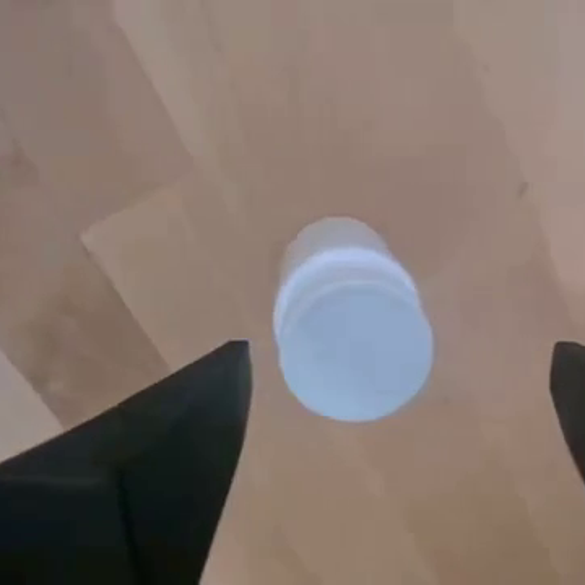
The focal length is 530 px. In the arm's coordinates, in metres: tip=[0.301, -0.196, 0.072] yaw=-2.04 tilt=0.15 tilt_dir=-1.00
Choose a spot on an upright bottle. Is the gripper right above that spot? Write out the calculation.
Upright bottle: pixel (353, 332)
Spot straight below the gripper: (390, 360)
Gap right in the picture ≈ -0.008 m
Gap up in the picture ≈ 0.007 m
Picture right, in the arm's axes = (cos(yaw), sin(yaw)) = (cos(-2.04), sin(-2.04)) = (-0.452, -0.892)
Picture up, in the arm's axes = (-sin(yaw), cos(yaw)) = (0.892, -0.452)
Move = gap right × picture right + gap up × picture up = -0.008 × (-0.452, -0.892) + 0.007 × (0.892, -0.452) = (0.010, 0.004) m
New position = tip + move = (0.301, -0.196) + (0.010, 0.004) = (0.311, -0.192) m
Length of the move = √(0.010² + 0.004²) = 0.011 m
Lined up (within 0.02 m)? 0.011 < 0.02, so yes
